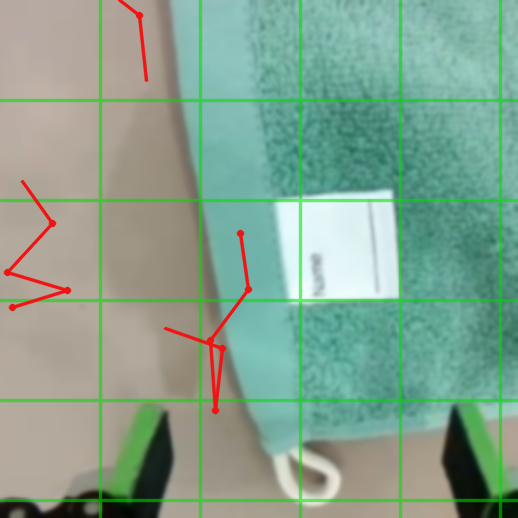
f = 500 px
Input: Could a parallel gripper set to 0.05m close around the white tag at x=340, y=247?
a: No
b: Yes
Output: b
